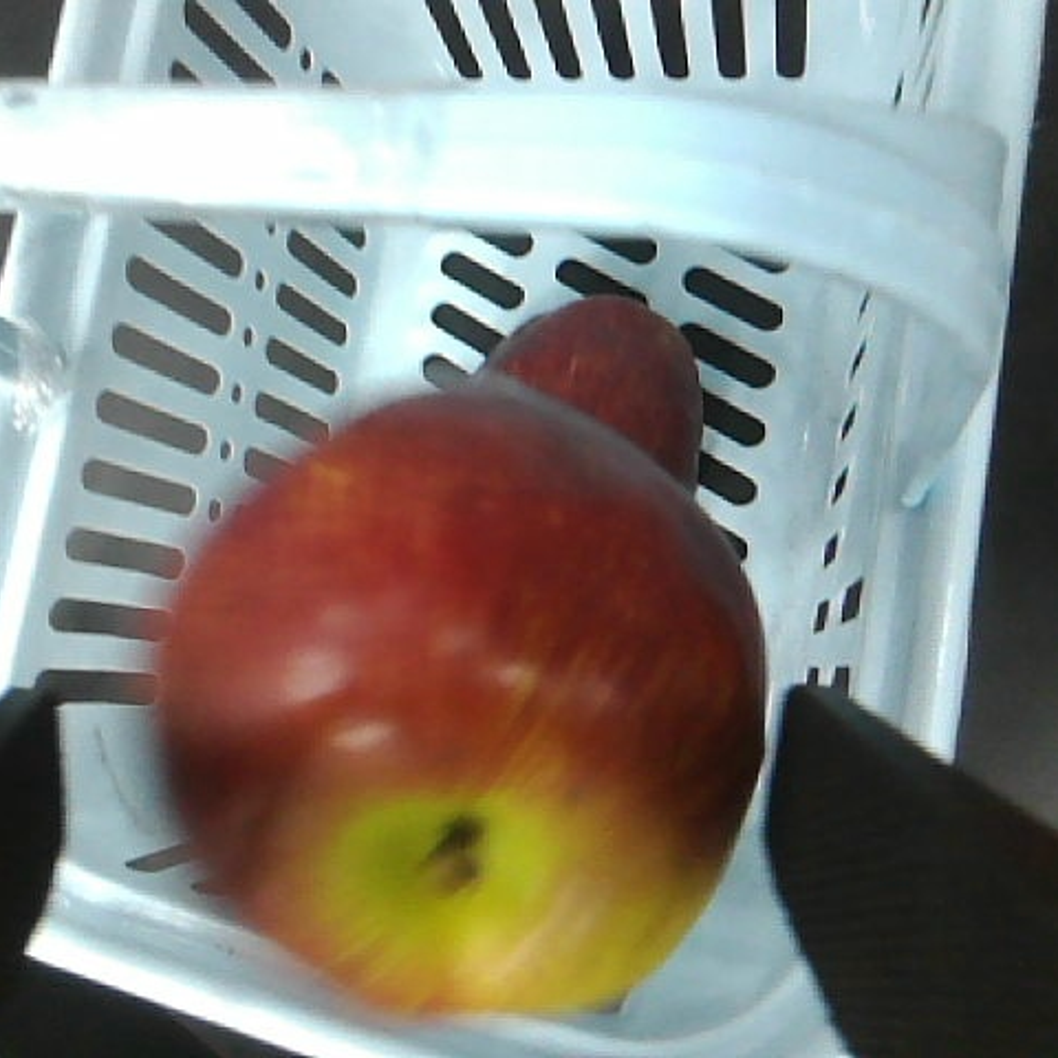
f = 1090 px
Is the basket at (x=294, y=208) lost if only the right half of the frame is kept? Yes.
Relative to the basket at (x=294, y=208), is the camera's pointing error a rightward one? Yes.
